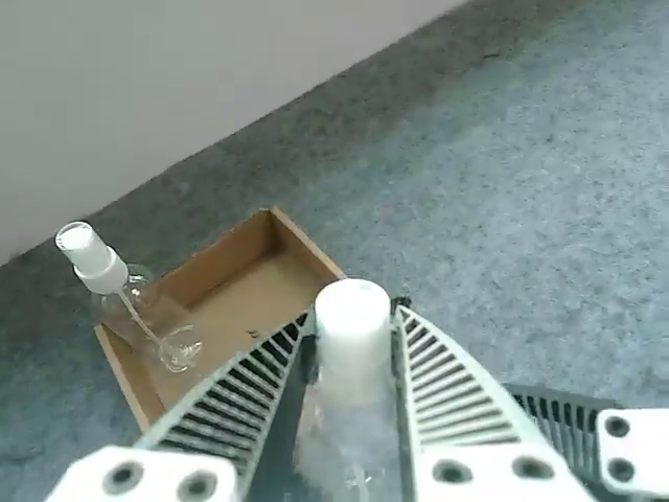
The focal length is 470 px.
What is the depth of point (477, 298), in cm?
33.7
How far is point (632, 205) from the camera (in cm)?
36.2
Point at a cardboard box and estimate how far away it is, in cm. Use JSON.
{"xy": [261, 276], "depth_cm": 37.6}
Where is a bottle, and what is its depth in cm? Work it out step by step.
Position in the image: (131, 303)
Endpoints: (102, 322), (151, 274)
Apparent size = √((151 − 102)² + (322 − 274)²) = 69 px
True size ≈ 3.9 cm
Distance = focal length × true size ÷ apparent size = 470 × 3.9 ÷ 69 = 26.6 cm
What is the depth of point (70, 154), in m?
0.411
